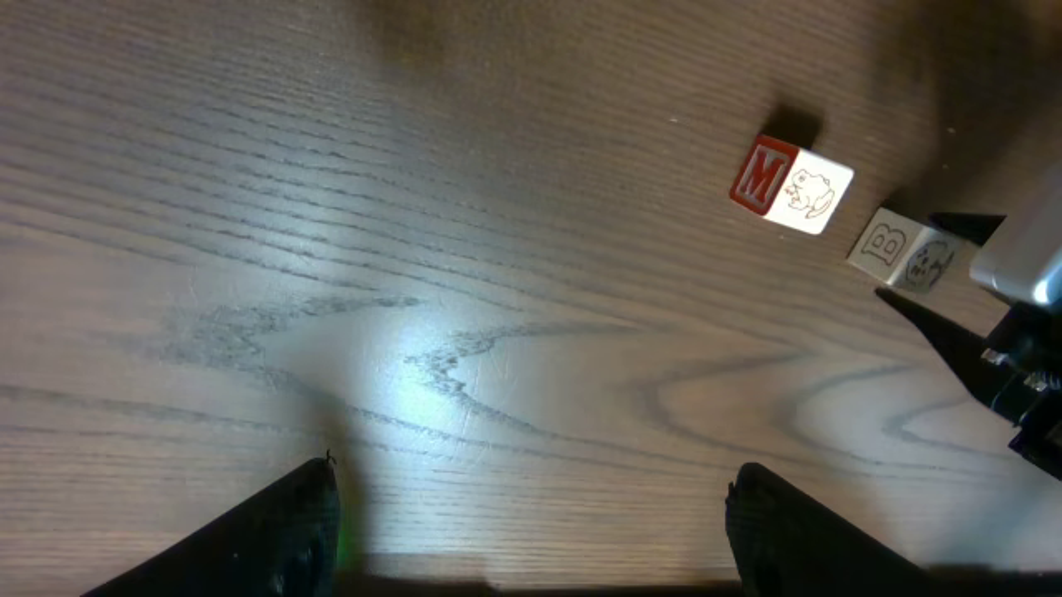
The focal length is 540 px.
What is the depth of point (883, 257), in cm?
26.0
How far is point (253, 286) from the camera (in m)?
0.215
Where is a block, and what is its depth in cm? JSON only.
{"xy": [790, 184], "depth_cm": 21.3}
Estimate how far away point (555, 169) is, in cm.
22.0
